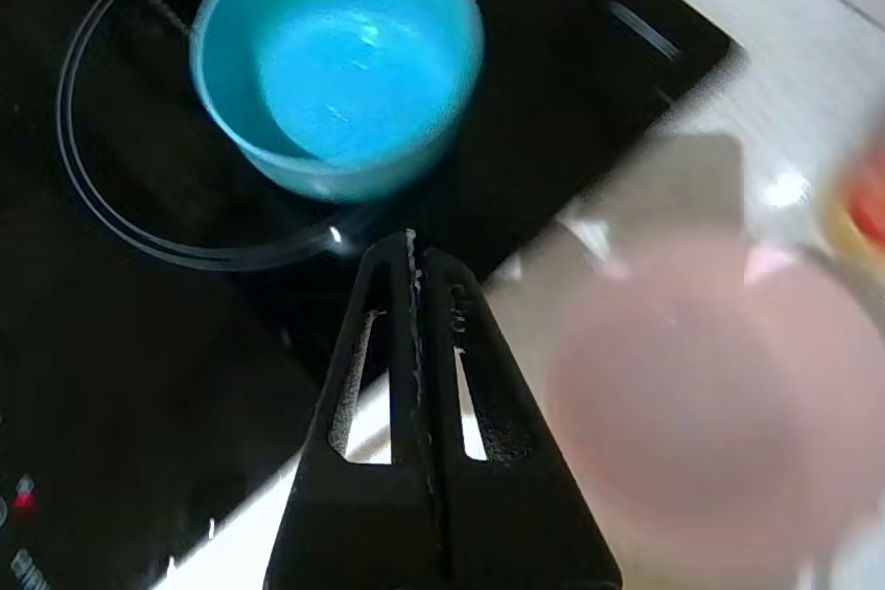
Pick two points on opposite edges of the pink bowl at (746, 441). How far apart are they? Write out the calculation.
Physical size ≈ 13.4 cm
Edge pixels: (641, 246), (810, 558)
Apparent size = √((810 - 641)² + (558 - 246)²) = 355 px
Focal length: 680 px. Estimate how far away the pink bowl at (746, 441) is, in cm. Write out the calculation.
Depth = focal length · physical size / apparent size = 680 · 13.4 / 355 = 25.7 cm
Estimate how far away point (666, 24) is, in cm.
31.1
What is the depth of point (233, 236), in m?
0.31
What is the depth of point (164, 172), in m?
0.32
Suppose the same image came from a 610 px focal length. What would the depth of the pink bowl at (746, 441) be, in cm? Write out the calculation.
Depth = focal length · physical size / apparent size = 610 · 13.4 / 355 = 23.0 cm
